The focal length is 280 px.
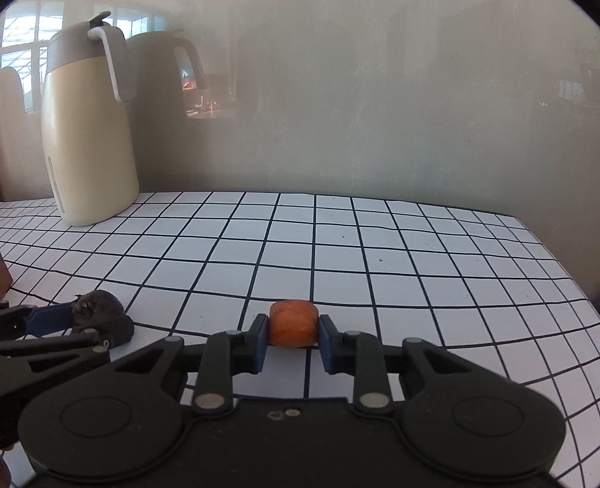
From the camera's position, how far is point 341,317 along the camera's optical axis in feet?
0.638

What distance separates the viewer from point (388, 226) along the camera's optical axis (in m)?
0.305

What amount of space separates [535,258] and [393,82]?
0.295 meters

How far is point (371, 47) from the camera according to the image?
0.911ft

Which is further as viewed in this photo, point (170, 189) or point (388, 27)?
point (170, 189)

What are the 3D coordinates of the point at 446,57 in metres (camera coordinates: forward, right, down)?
(0.267, 0.207, -0.269)

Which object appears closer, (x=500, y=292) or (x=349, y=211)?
(x=500, y=292)

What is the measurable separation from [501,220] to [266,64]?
404 mm

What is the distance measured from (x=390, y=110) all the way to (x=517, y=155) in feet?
0.767

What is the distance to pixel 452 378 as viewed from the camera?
60mm

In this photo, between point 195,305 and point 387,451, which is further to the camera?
point 195,305

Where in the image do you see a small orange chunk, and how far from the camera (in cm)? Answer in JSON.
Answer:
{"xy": [293, 327], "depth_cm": 13.4}

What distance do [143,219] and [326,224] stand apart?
0.729 ft

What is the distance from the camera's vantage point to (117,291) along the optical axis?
206 mm

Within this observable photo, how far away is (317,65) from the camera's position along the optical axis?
300 mm

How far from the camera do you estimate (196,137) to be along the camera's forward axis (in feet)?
1.195

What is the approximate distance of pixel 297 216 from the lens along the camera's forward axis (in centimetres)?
31.8

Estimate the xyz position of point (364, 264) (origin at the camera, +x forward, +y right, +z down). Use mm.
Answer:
(246, 63, 8)
